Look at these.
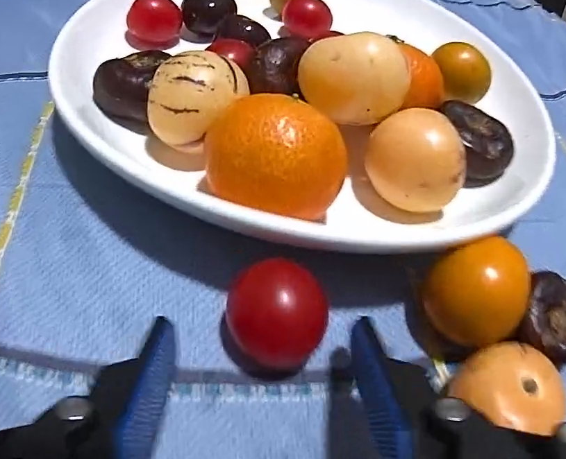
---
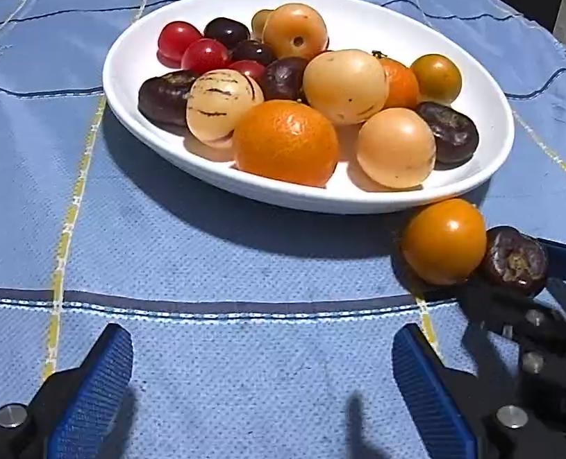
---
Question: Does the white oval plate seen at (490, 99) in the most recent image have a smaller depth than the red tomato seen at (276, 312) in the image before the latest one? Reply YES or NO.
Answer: NO

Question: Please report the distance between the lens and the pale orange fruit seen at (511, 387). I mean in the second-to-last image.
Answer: 10.6cm

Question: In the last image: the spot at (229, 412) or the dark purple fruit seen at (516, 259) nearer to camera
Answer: the spot at (229, 412)

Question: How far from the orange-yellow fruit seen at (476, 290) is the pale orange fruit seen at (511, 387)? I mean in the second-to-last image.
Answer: 3.2cm

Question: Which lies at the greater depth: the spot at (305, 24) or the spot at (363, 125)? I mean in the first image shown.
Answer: the spot at (305, 24)

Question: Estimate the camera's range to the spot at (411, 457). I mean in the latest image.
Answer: 13.8cm

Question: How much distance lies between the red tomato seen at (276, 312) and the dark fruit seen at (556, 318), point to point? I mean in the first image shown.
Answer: 10.6cm

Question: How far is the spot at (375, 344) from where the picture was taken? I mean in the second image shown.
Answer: 16.7cm

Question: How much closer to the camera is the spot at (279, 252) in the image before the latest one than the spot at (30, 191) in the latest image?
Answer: 4.2cm

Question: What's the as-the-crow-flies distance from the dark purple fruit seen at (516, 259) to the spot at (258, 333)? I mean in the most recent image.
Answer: 12.2cm

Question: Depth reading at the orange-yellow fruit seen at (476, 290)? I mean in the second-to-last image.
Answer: 12.2cm

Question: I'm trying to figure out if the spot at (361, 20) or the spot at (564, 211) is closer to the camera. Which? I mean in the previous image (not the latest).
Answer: the spot at (564, 211)

